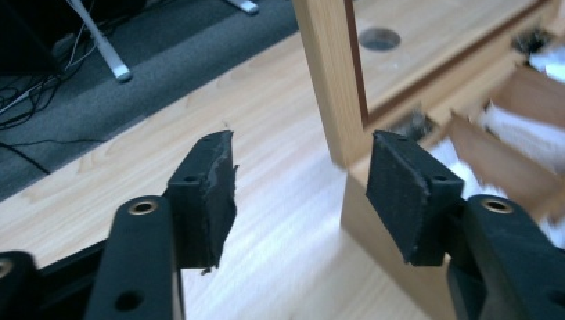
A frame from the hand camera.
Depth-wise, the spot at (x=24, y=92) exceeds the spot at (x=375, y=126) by 1.299 metres.
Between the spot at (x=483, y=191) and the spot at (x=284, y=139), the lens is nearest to the spot at (x=483, y=191).
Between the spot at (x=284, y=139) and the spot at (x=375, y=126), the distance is 0.124 metres.
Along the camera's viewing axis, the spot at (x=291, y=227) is 0.232 metres out.
